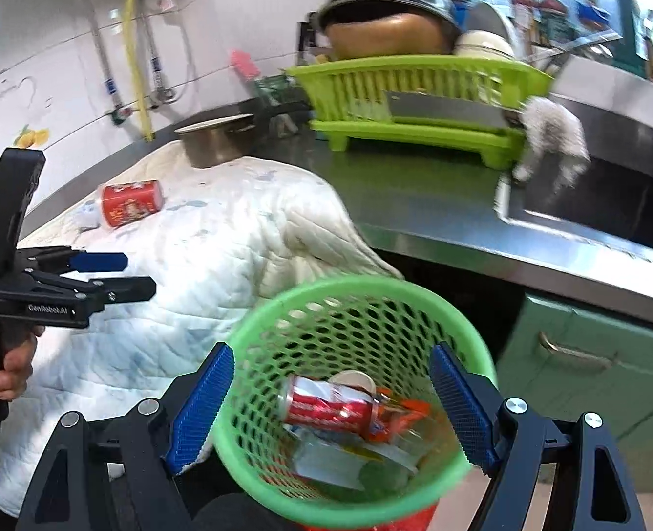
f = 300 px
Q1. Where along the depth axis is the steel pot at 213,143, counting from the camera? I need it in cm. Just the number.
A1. 58.0

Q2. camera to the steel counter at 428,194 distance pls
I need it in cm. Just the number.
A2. 36.9

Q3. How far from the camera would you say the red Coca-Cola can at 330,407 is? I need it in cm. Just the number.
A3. 31.9

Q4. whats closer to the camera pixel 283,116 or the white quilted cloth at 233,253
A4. white quilted cloth at 233,253

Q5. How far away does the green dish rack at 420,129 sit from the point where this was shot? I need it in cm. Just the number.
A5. 42.0

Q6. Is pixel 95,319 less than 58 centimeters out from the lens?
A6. yes

